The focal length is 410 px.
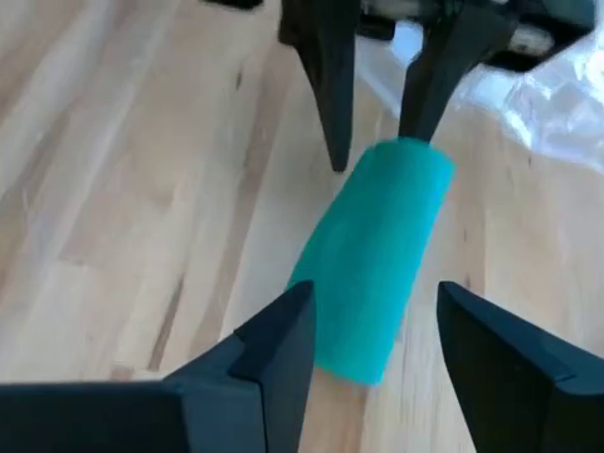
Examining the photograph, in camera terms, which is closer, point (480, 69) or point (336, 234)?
point (336, 234)

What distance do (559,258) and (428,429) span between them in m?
0.12

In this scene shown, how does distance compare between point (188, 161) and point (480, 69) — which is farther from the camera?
point (480, 69)

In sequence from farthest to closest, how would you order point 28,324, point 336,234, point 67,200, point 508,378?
point 67,200, point 28,324, point 336,234, point 508,378

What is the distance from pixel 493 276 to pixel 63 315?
21.6 cm

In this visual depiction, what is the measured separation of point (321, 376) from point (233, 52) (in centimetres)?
20.6

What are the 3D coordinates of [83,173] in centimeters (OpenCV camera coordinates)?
(-11.6, -2.9, 22.8)

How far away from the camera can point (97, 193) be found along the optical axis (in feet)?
0.73

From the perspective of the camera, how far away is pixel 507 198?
23.3cm

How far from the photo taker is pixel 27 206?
0.719 ft

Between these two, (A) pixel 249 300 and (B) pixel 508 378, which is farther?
(A) pixel 249 300

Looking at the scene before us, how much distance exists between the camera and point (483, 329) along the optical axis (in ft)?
0.24

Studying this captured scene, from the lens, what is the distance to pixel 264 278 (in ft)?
0.68

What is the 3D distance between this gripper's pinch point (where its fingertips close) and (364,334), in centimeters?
5.4

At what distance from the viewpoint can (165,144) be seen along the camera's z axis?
0.24 meters

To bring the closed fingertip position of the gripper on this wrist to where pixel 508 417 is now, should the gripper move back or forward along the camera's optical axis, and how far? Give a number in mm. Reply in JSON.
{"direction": "back", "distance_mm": 41}

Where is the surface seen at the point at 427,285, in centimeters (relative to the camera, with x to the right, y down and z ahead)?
(6.7, 3.1, 21.0)

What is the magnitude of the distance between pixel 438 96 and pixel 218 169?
0.12 metres

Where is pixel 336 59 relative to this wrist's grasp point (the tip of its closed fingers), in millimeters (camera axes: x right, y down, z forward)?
(-7, -85, 54)

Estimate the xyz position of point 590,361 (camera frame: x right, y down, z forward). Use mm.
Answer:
(46, 22, 60)

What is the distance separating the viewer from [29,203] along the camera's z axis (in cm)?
22.0

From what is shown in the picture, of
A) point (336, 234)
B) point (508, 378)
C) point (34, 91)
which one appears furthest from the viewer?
point (34, 91)

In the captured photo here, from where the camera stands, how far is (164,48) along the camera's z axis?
0.873 ft

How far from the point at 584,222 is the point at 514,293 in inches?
2.77

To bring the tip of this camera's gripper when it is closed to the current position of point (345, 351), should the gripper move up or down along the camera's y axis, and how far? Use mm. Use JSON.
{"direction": "down", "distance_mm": 30}

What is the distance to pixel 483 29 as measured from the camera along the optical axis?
0.525 feet

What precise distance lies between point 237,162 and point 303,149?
39 millimetres
